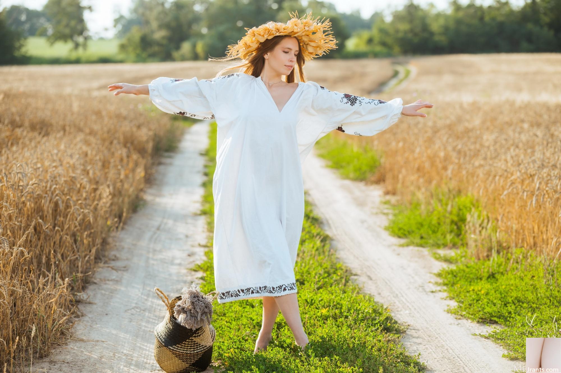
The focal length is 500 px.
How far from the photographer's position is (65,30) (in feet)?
232

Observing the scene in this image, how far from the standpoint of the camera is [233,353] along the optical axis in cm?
353

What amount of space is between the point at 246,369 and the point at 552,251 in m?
3.28

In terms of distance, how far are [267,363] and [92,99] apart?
508 inches

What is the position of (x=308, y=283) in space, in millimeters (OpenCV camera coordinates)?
(262, 913, 4742)

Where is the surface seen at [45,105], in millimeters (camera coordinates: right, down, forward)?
(-5284, -1832, 11359)

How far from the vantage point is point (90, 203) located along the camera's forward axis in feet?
18.3

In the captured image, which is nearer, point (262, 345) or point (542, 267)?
point (262, 345)

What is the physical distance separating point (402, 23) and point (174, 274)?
78506 mm

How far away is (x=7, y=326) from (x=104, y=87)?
80.4 feet

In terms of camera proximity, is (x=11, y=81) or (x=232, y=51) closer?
(x=232, y=51)

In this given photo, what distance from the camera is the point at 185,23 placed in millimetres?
73938

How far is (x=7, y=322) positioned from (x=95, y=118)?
7.83 m

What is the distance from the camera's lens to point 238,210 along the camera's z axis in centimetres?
335

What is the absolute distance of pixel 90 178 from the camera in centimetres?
623

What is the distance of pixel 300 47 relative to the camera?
146 inches

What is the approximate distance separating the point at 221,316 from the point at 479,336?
210 centimetres

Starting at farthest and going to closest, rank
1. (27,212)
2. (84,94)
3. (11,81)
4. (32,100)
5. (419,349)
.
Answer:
(11,81), (84,94), (32,100), (27,212), (419,349)

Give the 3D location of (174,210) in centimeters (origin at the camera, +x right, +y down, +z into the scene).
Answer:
(-165, 38, 785)

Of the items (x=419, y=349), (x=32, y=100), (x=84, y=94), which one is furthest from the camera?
(x=84, y=94)

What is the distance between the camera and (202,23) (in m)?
75.9

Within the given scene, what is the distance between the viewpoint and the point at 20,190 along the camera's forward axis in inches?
182

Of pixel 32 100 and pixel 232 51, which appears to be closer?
pixel 232 51
